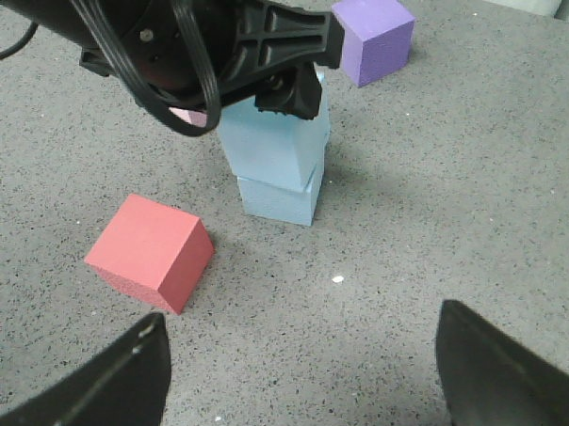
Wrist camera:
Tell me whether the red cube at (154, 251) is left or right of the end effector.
Left!

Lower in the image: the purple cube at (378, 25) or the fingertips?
In the image, the fingertips appear lower than the purple cube at (378, 25).

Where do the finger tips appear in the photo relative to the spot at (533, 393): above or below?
In the photo, the finger tips are above the spot at (533, 393).

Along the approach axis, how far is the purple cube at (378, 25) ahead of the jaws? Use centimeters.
Looks like 37.7cm.

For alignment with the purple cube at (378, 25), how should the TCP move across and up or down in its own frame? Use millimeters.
It's 69mm right and 84mm up.

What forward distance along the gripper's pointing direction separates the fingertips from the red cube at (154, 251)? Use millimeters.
Approx. 203mm.

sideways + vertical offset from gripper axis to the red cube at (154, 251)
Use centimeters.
It's 10.8cm left and 7.0cm down.

